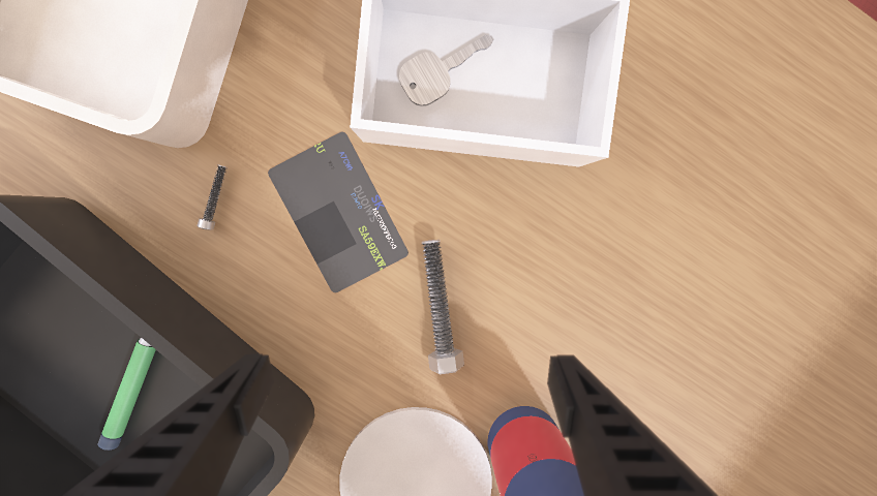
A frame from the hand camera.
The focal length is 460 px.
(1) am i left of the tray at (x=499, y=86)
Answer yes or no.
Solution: yes
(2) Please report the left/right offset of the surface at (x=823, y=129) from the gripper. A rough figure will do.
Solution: 245 mm to the right
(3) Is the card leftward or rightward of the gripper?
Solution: left
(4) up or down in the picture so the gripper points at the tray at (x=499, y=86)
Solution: up
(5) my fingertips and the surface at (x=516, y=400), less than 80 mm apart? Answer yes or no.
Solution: no
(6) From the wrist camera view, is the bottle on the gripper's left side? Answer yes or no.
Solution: no
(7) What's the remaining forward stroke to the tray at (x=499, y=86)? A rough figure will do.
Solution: 192 mm
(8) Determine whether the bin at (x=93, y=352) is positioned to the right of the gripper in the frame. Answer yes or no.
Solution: no
